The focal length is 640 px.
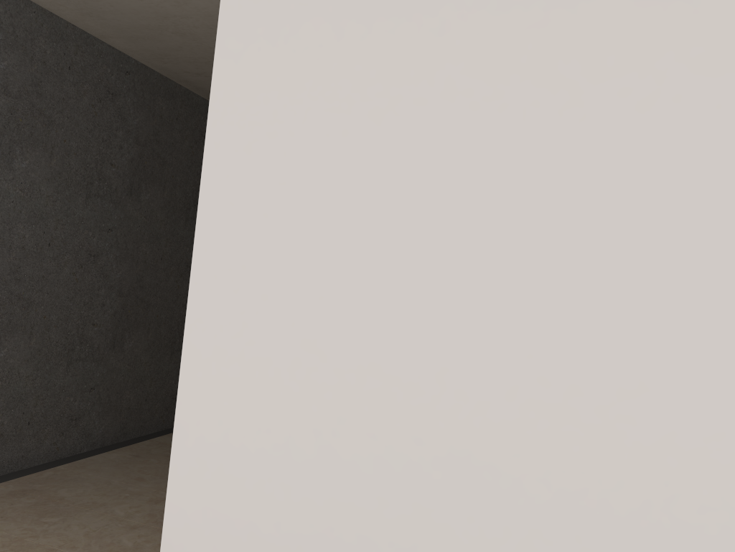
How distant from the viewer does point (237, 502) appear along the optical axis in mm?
1705

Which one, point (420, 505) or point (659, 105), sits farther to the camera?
point (420, 505)

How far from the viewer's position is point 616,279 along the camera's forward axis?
1430 mm

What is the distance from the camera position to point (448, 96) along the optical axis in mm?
1578

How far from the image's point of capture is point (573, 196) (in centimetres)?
147

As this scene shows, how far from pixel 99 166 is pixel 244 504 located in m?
2.83

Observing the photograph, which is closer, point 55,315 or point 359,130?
point 359,130

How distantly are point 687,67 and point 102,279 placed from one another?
3.53m

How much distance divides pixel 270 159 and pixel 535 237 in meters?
0.73

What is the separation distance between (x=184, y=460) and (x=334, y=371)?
515mm

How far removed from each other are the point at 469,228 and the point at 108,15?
2.78m

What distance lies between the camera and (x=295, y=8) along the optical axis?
68.1 inches

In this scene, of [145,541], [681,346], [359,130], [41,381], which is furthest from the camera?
[41,381]

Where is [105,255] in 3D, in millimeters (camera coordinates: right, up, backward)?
(-1641, 128, -3982)

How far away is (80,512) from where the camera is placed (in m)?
3.01

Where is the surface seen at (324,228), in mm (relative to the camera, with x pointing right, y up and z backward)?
(-114, 123, -1667)

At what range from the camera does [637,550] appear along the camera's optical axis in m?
1.39

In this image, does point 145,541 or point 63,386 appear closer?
point 145,541

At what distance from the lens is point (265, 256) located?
1718 millimetres

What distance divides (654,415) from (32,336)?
326 centimetres

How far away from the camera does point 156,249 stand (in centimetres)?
444

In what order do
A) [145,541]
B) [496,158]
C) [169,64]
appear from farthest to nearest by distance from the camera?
[169,64], [145,541], [496,158]

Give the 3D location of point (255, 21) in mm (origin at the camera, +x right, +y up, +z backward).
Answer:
(-312, 705, -1767)
